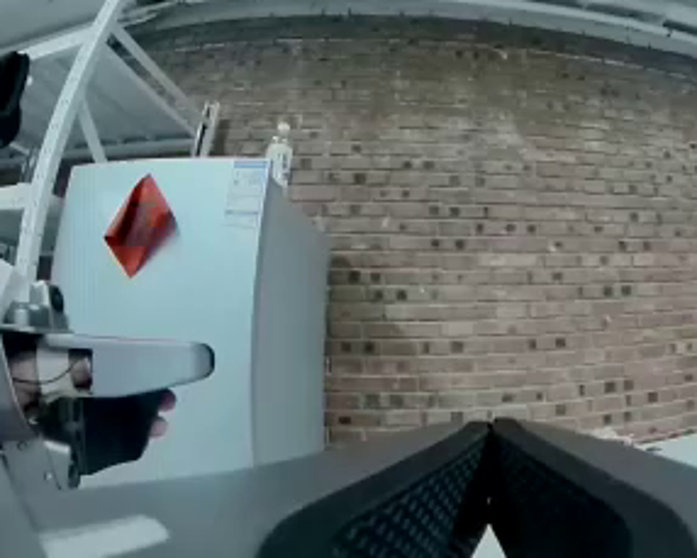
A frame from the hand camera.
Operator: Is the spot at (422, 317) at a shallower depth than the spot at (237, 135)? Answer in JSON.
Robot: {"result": true}
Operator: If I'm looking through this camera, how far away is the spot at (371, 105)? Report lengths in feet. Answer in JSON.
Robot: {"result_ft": 4.5}
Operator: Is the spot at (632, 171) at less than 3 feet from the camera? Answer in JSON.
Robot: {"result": false}
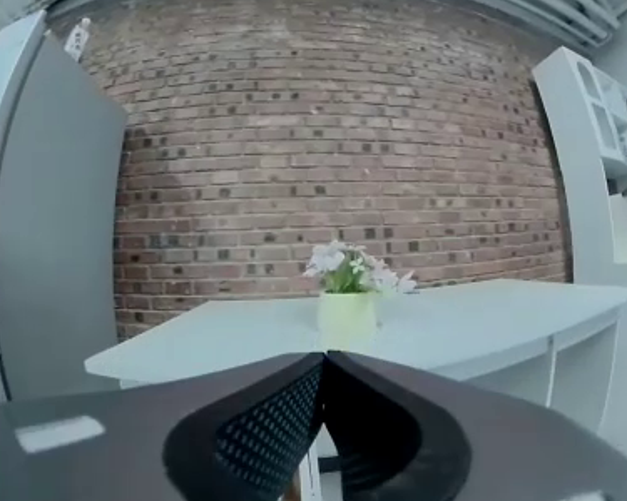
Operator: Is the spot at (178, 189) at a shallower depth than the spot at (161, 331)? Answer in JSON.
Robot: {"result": false}
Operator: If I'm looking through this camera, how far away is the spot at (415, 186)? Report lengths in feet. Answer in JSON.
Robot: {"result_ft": 3.1}
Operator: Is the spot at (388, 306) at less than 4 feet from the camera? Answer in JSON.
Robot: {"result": true}
